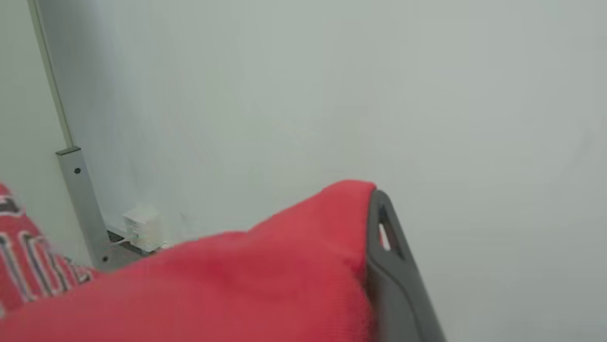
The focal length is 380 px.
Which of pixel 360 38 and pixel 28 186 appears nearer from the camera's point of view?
pixel 360 38

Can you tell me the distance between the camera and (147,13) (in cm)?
78.3

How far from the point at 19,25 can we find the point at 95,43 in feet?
0.560

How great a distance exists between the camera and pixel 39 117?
0.810 m

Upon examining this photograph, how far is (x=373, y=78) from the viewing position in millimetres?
535

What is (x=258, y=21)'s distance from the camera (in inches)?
24.68

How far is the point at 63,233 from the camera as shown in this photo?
2.873 feet

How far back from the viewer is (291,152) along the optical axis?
2.228ft

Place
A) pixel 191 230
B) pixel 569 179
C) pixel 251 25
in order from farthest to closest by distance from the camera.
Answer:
pixel 191 230, pixel 251 25, pixel 569 179

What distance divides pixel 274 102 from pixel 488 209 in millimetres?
394

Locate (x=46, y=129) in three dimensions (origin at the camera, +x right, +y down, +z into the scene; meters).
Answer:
(-0.505, -0.082, 0.822)

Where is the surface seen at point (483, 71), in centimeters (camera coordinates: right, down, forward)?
(22.4, -12.6, 43.9)

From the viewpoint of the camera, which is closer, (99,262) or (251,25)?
(251,25)

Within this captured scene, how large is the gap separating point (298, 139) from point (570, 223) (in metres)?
0.440

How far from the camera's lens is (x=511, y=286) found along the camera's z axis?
1.674 ft

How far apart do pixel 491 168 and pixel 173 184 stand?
0.723 meters

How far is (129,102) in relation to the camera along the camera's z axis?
925 millimetres

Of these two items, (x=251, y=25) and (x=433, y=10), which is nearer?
(x=433, y=10)

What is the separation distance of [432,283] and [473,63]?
0.357 metres

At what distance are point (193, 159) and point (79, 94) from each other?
41.5 cm

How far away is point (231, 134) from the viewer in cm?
75.7

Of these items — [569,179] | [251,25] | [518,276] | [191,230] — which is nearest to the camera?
[569,179]

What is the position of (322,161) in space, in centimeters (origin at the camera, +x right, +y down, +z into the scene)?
(3.2, -1.6, 64.4)
